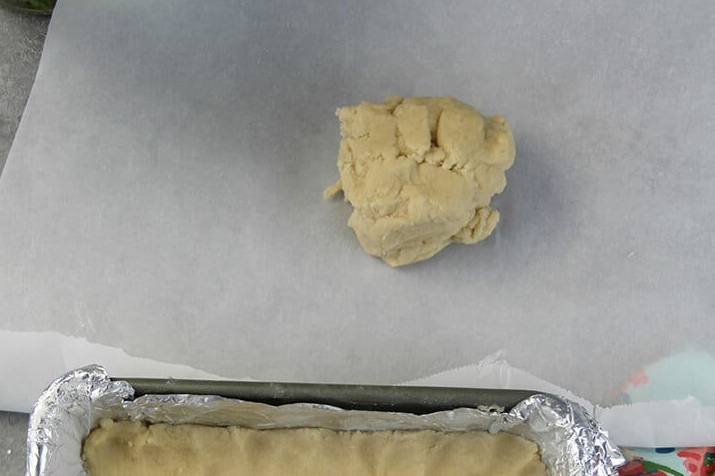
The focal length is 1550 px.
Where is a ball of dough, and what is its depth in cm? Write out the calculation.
Position in the image: (419, 174)
Opposite edges: (326, 194), (513, 150)
Span in the image = √((513 - 326)² + (194 - 150)²) = 192 px
Physical span ≈ 8.0 cm
Distance from the camera = focal length × physical span / span in the image = 1550 × 8.0 / 192 = 64.6 cm
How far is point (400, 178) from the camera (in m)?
0.637
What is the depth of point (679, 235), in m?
0.674
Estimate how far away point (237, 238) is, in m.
0.677
